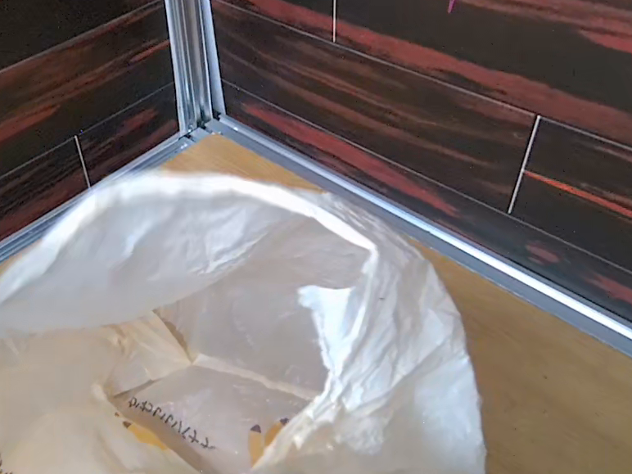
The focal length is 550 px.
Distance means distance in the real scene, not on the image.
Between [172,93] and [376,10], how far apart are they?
1.177ft

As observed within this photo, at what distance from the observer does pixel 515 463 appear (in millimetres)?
453

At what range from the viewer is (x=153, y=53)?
0.755 meters

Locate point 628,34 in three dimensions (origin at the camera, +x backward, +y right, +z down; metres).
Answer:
(-0.456, 0.220, -0.135)

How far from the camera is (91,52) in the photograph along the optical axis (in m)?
0.678

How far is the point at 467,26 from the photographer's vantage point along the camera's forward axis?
531 millimetres

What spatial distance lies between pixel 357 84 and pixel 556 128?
213mm

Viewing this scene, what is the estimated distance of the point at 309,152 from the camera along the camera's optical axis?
75.6cm

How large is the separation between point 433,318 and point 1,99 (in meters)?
0.614

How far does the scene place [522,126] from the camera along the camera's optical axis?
543mm

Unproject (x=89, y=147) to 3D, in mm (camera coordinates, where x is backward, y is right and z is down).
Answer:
(-733, -318, -116)

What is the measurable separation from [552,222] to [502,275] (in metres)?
0.066

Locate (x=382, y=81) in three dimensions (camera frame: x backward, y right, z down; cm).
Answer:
(-61.9, 6.4, -15.2)

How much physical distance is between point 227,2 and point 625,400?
59.2 centimetres

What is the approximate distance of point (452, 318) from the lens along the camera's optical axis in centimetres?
18.3

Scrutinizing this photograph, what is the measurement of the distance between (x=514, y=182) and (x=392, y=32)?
7.18 inches

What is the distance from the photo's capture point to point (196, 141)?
30.87 inches

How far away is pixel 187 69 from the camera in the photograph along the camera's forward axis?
0.786 meters
